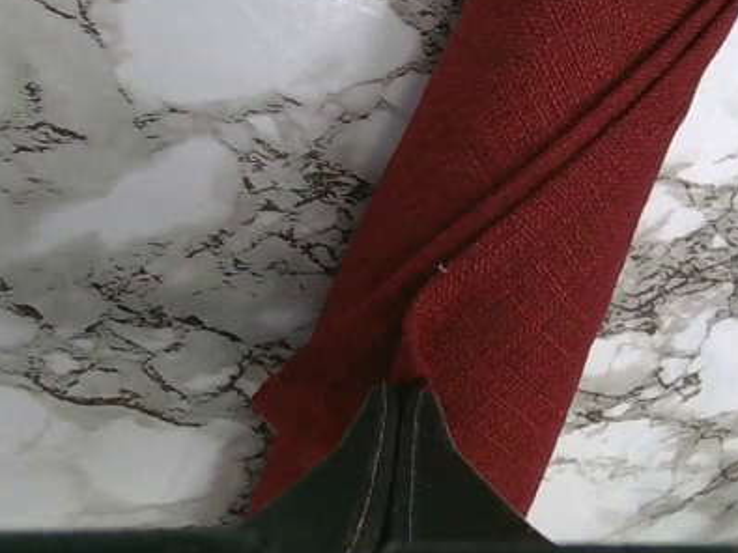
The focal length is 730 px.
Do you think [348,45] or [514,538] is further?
[348,45]

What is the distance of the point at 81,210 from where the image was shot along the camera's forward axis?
0.143 meters

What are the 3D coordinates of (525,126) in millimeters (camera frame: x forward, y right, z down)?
(156, 34, -32)

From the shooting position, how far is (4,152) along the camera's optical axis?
13.4cm

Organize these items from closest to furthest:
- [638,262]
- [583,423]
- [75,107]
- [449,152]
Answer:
[75,107], [449,152], [638,262], [583,423]

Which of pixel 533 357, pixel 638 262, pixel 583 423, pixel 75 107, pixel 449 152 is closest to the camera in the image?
pixel 75 107

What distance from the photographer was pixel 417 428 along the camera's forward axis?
0.116 m

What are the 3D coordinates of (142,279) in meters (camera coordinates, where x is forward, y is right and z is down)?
(0.153, -0.045, 0.001)

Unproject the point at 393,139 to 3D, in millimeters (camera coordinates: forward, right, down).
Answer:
(162, 6, -30)

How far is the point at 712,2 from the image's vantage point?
0.533 ft

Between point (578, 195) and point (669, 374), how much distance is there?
3.94 inches

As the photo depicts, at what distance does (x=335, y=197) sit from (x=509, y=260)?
41mm

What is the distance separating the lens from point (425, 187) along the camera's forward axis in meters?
0.158

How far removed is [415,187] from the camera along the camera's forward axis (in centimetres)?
15.8

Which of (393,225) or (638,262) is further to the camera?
(638,262)

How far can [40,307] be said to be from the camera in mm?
147

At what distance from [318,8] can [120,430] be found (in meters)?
0.099

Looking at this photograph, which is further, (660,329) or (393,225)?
(660,329)

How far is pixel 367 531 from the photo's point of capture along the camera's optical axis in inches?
3.04

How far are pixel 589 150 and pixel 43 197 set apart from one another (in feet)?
0.370

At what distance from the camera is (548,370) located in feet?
0.595

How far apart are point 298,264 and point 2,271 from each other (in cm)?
5.7

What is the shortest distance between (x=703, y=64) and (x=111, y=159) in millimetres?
135
